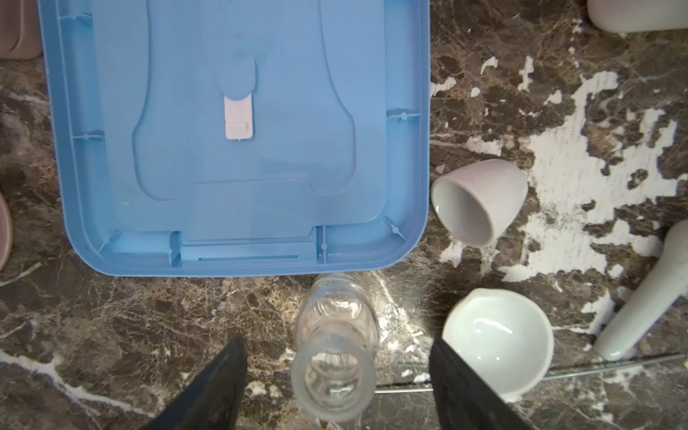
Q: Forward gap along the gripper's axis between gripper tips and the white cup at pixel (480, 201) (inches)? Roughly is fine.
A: Roughly 2 in ahead of the tips.
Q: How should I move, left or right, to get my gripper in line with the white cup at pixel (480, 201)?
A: Easy: right.
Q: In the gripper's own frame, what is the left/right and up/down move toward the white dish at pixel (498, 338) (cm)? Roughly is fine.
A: It's 11 cm to the right and 5 cm down in the gripper's frame.
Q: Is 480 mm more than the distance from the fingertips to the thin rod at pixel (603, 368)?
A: Yes.
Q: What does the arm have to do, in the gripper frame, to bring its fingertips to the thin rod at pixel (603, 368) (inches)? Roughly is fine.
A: Measured from the fingertips in the tool frame, the thin rod at pixel (603, 368) lies 7 in to the right, 3 in down and 2 in forward.
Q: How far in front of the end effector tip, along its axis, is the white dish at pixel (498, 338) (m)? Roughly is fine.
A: Around 0.04 m forward.
